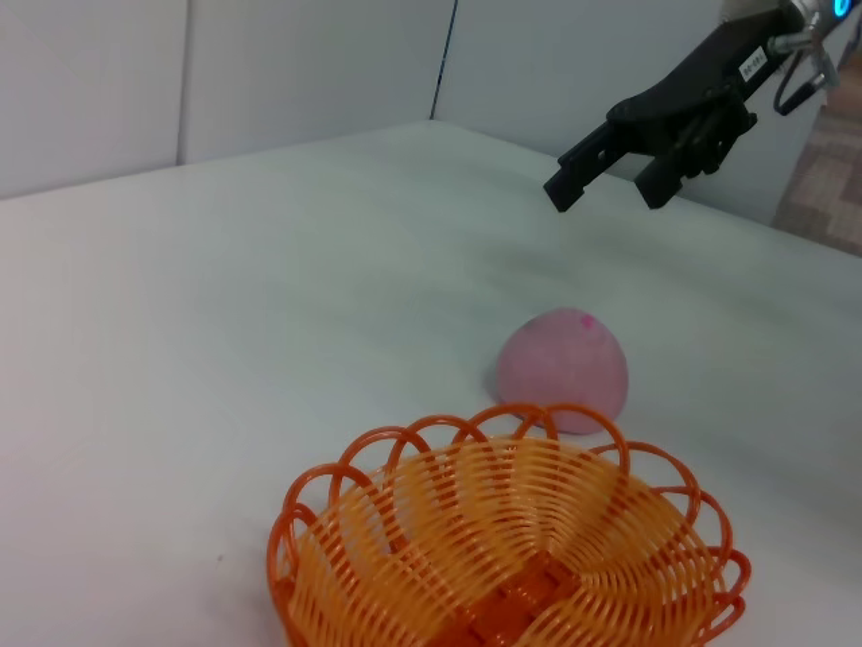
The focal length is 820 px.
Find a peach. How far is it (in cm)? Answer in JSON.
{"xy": [562, 368], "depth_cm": 35.7}
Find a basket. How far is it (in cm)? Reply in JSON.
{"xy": [505, 541], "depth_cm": 28.9}
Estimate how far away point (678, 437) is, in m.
0.40
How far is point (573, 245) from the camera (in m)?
0.61
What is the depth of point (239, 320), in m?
0.41
